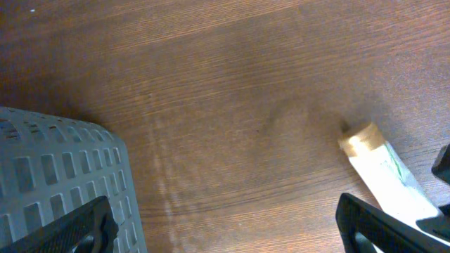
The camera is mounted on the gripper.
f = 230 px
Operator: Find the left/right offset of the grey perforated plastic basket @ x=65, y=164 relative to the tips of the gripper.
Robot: left: 6.0 inches
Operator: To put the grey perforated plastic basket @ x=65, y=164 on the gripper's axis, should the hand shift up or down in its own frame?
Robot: down
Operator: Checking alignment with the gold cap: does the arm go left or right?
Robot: right
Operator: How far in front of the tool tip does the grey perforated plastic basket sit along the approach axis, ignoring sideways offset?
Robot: 4.1 inches
